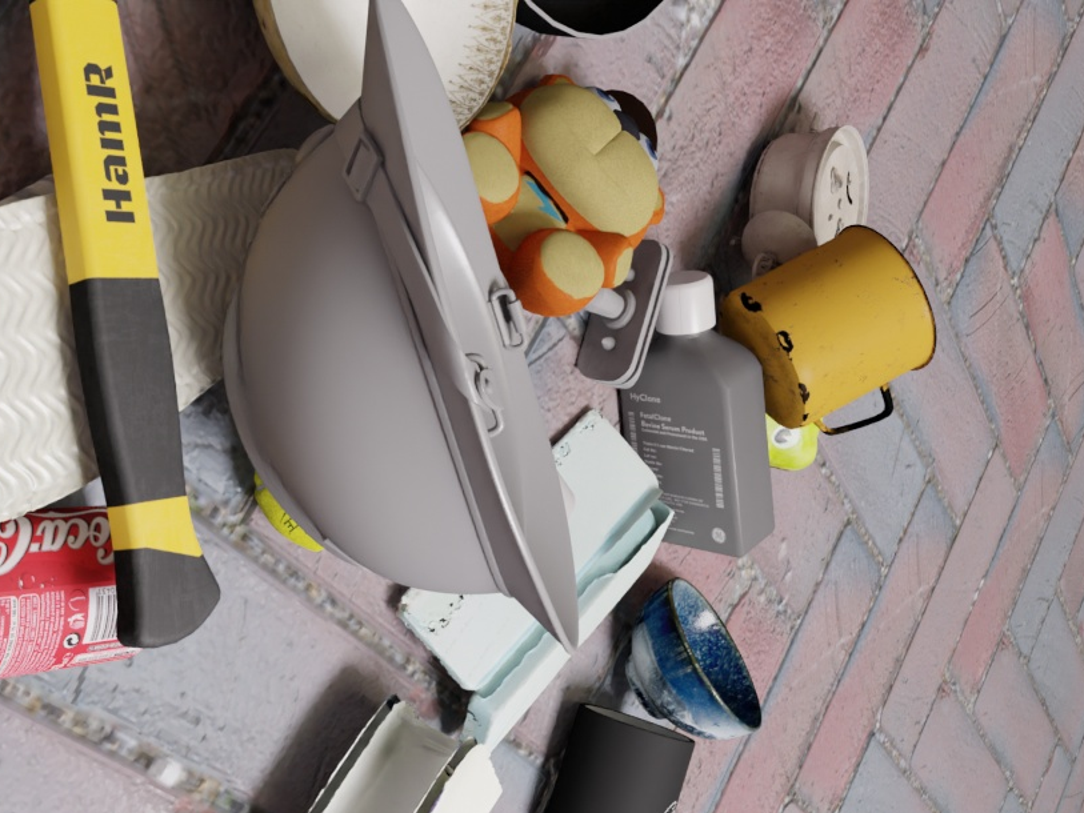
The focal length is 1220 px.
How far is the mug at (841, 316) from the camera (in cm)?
76.9
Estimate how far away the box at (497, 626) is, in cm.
73.2
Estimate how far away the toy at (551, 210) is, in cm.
62.6
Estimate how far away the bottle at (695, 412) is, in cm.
77.0
